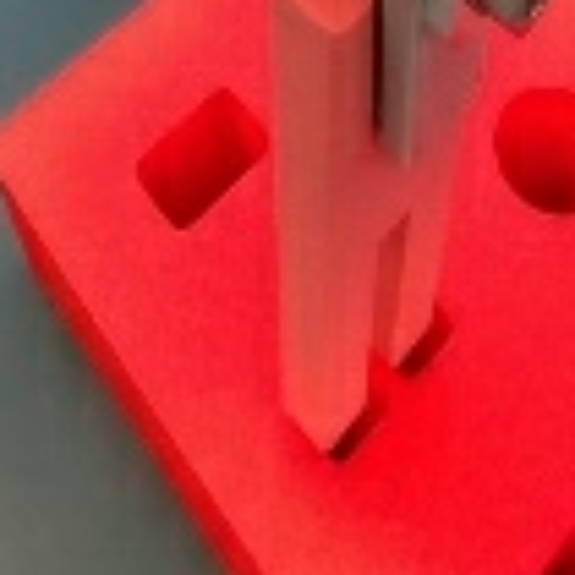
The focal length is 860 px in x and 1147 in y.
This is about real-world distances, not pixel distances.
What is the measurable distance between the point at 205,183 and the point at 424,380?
91 millimetres

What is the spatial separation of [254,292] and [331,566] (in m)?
0.058

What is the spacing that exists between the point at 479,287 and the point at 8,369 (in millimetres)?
149

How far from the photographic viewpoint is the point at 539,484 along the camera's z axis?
0.201 meters

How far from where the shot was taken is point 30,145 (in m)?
0.248

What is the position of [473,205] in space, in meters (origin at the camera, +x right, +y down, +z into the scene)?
(0.052, -0.017, 0.233)

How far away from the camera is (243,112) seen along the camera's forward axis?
0.253 metres

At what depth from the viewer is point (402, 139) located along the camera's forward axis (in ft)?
0.478

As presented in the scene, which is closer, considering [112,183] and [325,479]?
[325,479]

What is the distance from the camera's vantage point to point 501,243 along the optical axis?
0.749ft

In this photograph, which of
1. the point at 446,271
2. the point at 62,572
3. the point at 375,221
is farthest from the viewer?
the point at 62,572

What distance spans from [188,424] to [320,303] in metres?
0.057

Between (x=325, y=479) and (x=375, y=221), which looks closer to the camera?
(x=375, y=221)

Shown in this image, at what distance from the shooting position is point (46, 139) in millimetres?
248

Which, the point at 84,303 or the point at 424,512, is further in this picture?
the point at 84,303

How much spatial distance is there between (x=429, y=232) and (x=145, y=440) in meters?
0.114

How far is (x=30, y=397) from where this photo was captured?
0.271 metres

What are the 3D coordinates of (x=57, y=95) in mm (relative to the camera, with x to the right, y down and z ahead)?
(-68, -43, 255)

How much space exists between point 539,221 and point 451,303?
0.105ft

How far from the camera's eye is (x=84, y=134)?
0.817 ft

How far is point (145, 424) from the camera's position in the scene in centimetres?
23.9

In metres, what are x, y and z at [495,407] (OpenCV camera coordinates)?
(0.052, 0.022, 0.210)

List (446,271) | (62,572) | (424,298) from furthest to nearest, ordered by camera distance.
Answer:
1. (62,572)
2. (446,271)
3. (424,298)
